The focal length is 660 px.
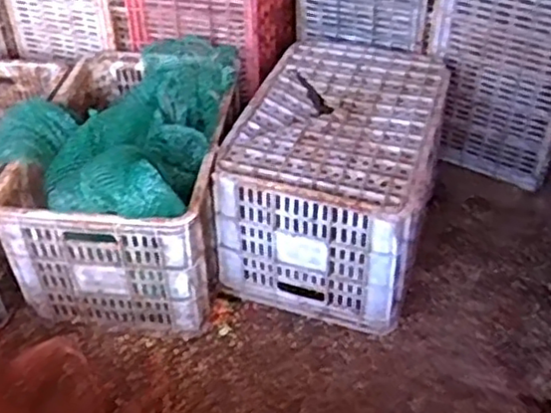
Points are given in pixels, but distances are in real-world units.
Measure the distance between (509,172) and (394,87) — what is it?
0.344 meters

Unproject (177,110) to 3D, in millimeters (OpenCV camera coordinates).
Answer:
(-180, -177, 1184)

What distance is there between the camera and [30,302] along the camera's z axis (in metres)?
1.173

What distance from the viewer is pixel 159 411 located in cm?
106.6

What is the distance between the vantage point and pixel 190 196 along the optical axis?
3.467ft

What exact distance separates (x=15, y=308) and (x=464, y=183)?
951 millimetres

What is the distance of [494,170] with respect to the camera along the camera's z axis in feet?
4.730

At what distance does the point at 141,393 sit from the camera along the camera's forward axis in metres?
1.091

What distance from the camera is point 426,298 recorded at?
1.243 metres

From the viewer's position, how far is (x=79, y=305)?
116.5 cm

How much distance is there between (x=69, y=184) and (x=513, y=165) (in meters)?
0.924

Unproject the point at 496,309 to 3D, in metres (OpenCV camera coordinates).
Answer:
(0.398, 0.181, 1.228)

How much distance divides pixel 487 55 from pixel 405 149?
0.340 metres

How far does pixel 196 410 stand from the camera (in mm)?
1076

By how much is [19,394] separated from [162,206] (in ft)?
1.323

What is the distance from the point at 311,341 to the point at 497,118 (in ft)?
2.007

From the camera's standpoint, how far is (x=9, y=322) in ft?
3.966

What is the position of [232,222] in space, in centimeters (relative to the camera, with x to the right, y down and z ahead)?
(-7.6, 2.4, 114.3)
